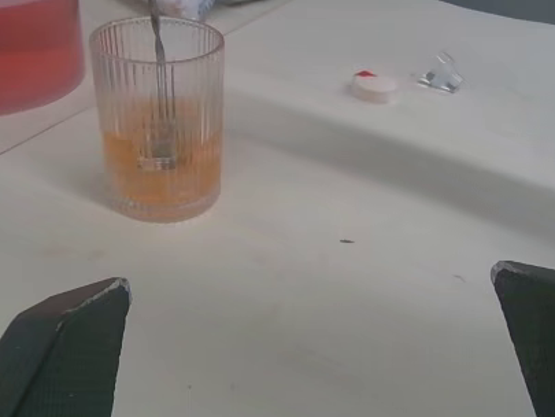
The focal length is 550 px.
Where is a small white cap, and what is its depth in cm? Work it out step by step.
Position in the image: (374, 88)
Opposite edges: (352, 81), (394, 94)
Span in the image = sqrt((394 - 352)^2 + (94 - 81)^2) = 44 px
True span: about 3.6 cm
Distance from the camera = focal length * true span / span in the image = 550 * 3.6 / 44 = 45.0 cm
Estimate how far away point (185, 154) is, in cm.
28.8
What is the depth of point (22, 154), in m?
0.356
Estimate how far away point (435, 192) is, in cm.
34.6
